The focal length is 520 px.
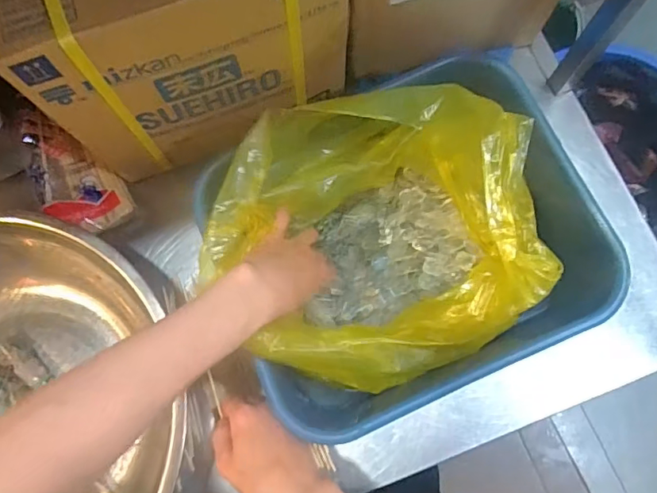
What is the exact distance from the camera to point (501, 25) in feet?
2.17

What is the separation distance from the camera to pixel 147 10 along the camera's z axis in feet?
1.36

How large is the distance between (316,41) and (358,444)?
0.44 metres

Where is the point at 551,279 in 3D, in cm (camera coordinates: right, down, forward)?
(18.5, 2.8, 43.2)

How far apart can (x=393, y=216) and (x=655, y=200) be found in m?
0.84

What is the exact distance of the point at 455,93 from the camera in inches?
19.58

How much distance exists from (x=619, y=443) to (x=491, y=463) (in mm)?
330

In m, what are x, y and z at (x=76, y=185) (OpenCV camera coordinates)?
(-0.321, -0.078, 0.653)

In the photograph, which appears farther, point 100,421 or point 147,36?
point 147,36

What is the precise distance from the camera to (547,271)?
17.10 inches

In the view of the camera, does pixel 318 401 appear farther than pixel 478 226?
Yes

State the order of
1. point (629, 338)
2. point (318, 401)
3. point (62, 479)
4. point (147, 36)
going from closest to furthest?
1. point (62, 479)
2. point (147, 36)
3. point (318, 401)
4. point (629, 338)

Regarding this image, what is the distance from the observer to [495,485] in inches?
50.89

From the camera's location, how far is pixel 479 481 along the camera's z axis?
1289 millimetres

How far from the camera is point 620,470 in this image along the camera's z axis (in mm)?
1304

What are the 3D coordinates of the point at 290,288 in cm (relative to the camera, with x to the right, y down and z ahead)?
(-3.4, 3.8, 46.0)

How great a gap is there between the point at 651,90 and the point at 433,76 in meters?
0.82

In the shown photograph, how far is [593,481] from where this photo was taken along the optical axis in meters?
1.30

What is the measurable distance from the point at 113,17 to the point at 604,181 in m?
0.59

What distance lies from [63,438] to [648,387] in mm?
1513

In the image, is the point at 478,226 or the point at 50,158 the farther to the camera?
the point at 50,158

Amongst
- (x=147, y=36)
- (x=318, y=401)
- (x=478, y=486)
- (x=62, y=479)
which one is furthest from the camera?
(x=478, y=486)

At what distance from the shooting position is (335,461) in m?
0.58
